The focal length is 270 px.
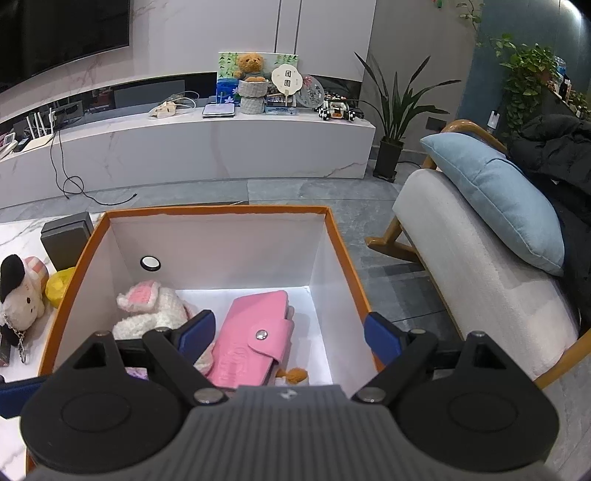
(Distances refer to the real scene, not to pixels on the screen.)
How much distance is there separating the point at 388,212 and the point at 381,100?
675 mm

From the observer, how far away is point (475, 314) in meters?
0.428

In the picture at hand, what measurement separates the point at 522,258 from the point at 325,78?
1297 millimetres

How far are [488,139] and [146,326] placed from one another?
86.6 centimetres

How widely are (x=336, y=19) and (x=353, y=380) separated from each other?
1498 mm

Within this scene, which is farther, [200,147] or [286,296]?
[200,147]

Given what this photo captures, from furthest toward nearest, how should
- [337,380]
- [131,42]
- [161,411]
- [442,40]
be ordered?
[442,40] → [131,42] → [337,380] → [161,411]

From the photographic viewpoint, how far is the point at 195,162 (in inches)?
46.33

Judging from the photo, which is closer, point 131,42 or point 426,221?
point 426,221

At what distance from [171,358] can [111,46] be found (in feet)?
4.716

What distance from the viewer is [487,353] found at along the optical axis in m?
0.069

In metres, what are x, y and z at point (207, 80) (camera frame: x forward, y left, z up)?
(1.167, 0.423, 0.860)

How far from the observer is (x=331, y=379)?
24.5 centimetres

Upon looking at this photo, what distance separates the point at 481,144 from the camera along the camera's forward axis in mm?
490

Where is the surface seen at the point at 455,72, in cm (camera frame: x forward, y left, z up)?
(123.9, -102.3, 111.0)

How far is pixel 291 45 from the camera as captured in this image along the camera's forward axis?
109.0 centimetres

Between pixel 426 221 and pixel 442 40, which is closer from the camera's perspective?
pixel 426 221

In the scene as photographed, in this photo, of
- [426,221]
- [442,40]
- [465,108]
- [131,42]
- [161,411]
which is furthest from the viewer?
[465,108]

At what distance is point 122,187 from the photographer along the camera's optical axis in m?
1.156

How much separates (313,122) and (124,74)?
3.254 ft

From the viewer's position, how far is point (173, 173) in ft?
3.885

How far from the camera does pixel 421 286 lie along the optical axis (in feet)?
2.952

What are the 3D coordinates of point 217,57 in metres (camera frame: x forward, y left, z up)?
(1.068, 0.355, 0.925)
